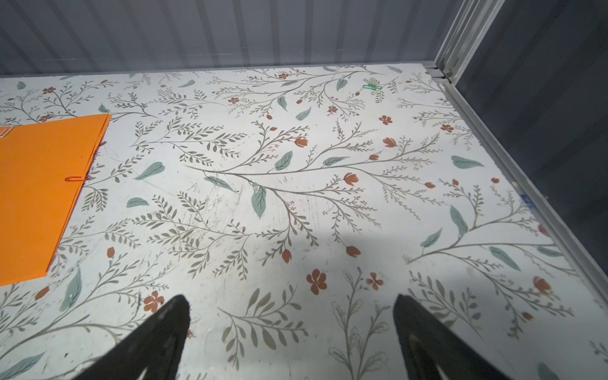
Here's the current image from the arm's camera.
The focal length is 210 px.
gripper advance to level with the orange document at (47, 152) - 17 cm
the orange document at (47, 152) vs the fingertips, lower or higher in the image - higher
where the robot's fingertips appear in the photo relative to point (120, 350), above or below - above
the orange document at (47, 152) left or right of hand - left
